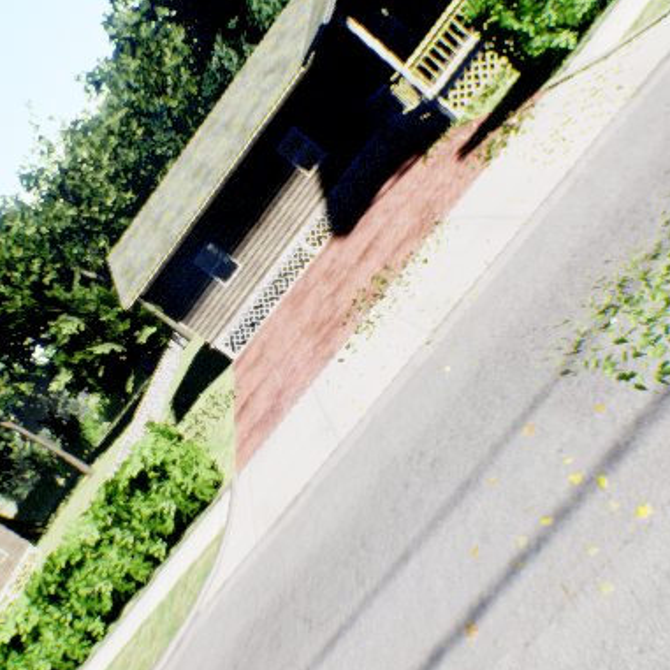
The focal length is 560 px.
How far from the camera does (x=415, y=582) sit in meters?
5.44

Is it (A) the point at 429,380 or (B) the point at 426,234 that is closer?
(A) the point at 429,380

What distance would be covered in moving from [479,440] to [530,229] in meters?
3.54

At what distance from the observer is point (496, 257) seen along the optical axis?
853 centimetres

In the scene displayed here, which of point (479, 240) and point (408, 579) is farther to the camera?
point (479, 240)

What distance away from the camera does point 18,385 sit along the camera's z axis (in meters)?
42.7

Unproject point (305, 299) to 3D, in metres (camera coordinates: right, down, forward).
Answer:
(-1.06, -1.12, 17.86)

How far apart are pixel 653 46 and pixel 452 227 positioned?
377cm

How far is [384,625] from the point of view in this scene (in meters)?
5.40

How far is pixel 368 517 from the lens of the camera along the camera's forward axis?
679 cm

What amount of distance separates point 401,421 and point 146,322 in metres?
39.2

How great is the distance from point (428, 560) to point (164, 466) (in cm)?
782

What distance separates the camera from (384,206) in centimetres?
1699

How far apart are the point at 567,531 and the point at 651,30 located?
26.8 feet

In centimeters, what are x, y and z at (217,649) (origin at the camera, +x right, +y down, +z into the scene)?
(-168, 438, 766)

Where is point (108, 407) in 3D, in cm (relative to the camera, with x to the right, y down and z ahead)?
(-2889, 908, 6763)

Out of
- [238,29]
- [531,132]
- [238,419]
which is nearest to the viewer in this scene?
[531,132]

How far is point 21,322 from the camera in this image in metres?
39.4

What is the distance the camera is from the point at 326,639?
5.93 meters

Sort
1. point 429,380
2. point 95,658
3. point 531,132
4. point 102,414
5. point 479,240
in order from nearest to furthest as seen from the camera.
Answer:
point 429,380 < point 479,240 < point 531,132 < point 95,658 < point 102,414

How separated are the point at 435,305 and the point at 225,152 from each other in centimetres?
1331

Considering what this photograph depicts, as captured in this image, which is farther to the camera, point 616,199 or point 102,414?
point 102,414

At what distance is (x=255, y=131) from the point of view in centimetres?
1865
